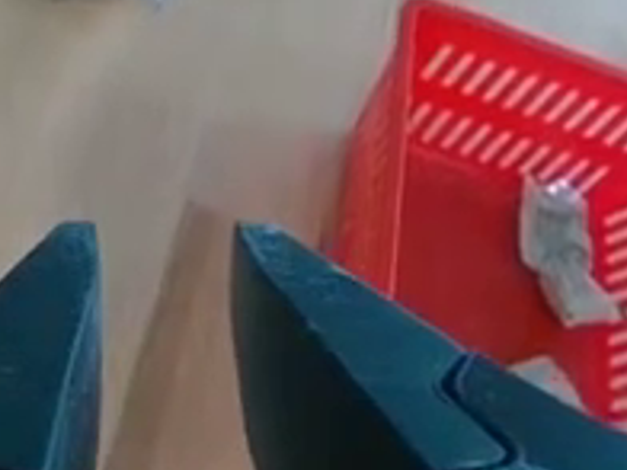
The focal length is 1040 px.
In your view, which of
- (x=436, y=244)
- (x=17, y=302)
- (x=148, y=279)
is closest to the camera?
(x=17, y=302)

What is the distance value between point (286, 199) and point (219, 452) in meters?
0.08

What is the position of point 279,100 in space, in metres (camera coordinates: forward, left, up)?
(0.345, 0.012, 0.044)

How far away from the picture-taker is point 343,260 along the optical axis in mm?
317

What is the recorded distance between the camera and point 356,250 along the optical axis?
30.2 centimetres

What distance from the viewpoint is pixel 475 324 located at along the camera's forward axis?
1.111 feet

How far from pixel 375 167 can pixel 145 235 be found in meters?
0.07

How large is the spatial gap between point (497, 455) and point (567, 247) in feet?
0.95

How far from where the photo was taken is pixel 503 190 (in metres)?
0.36

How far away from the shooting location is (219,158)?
0.33 meters

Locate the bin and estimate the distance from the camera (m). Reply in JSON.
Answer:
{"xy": [500, 126], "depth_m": 0.346}

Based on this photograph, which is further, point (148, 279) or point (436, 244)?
point (436, 244)

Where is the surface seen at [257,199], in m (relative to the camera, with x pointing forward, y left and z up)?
(0.326, 0.018, 0.011)

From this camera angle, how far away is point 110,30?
327 mm

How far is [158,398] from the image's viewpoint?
0.29 m

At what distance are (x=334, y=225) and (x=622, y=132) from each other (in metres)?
0.09

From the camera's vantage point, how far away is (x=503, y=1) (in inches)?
16.02

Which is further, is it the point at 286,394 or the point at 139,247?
the point at 139,247
